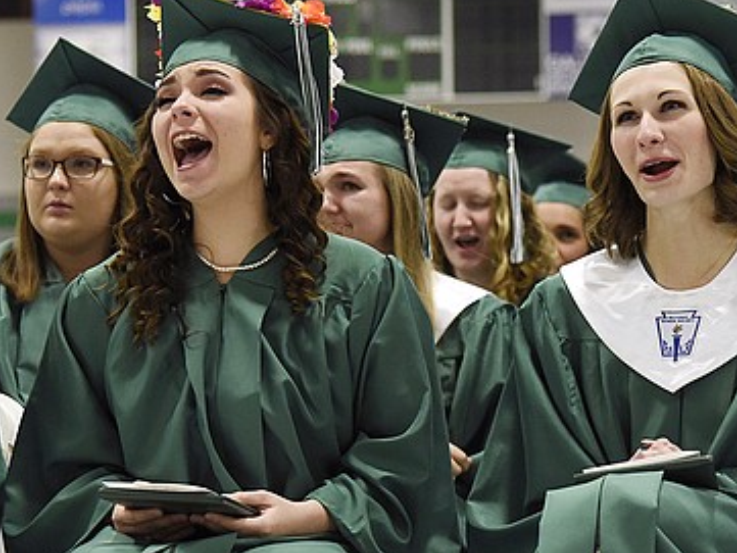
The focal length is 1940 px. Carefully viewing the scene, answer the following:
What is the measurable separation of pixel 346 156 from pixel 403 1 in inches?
479

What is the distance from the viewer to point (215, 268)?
3.95 metres

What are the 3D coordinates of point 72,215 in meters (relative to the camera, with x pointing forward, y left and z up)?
(5.17, 0.79, 0.16)

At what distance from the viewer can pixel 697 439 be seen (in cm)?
383

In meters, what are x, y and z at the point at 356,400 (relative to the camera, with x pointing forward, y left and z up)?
(3.86, 0.02, -0.25)

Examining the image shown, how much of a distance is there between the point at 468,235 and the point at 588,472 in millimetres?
2546

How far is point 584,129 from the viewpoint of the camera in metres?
19.5

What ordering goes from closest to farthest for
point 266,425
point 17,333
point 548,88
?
1. point 266,425
2. point 17,333
3. point 548,88

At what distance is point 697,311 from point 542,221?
252 centimetres

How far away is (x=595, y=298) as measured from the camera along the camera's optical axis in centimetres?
400

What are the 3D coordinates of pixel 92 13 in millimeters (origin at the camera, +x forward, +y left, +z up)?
(17901, 2552, 2438)

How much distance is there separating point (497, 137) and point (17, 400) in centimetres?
198

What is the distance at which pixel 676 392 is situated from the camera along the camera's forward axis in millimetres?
3849

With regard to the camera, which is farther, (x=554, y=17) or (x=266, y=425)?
(x=554, y=17)

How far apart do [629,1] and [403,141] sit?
143 centimetres

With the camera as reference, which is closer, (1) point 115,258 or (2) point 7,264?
(1) point 115,258

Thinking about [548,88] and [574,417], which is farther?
[548,88]

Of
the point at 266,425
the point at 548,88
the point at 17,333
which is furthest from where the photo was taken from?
the point at 548,88

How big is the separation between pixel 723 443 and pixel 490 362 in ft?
4.35

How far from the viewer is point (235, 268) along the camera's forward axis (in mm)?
3932

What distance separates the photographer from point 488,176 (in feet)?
19.8

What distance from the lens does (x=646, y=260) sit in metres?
4.10

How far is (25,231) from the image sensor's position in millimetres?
5277
